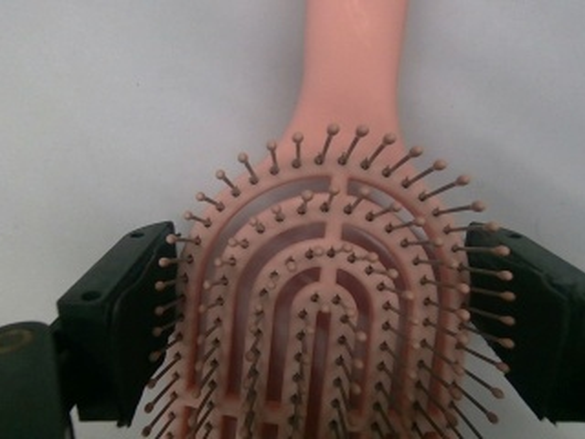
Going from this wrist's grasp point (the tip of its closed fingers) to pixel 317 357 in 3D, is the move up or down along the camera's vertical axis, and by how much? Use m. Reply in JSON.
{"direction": "down", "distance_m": 0.018}

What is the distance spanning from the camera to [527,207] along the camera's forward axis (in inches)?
4.06

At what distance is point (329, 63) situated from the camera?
70 mm

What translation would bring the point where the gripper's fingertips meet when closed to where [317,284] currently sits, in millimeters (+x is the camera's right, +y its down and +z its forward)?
(-2, 3, -40)

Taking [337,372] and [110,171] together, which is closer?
[337,372]

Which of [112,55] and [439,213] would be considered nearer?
[439,213]

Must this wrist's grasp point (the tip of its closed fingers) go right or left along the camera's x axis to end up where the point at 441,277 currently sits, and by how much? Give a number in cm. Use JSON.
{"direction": "right", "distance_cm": 2.3}

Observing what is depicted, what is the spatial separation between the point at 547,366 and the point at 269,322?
0.158ft

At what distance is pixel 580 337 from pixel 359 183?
0.043 m

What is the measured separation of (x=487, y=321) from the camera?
3.23 inches

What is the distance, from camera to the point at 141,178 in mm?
103

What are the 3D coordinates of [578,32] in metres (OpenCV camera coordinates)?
(0.074, -0.049, 0.104)

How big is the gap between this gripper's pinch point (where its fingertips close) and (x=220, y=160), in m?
0.036

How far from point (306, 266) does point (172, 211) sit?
0.153 ft

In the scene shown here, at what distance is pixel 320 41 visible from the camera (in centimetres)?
7.0

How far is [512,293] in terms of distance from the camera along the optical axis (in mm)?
76

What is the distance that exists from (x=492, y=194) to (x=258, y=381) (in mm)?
74

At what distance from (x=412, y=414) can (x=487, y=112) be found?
0.076 meters

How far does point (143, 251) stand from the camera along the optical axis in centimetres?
7.5

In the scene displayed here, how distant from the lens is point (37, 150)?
103 millimetres

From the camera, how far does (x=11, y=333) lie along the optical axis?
0.196ft

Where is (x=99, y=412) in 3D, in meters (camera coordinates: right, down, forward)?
(-0.032, 0.032, 0.064)

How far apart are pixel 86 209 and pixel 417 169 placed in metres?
0.087

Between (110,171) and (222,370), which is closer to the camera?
(222,370)

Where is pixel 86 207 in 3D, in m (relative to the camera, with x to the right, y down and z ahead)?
(-0.054, -0.003, 0.103)
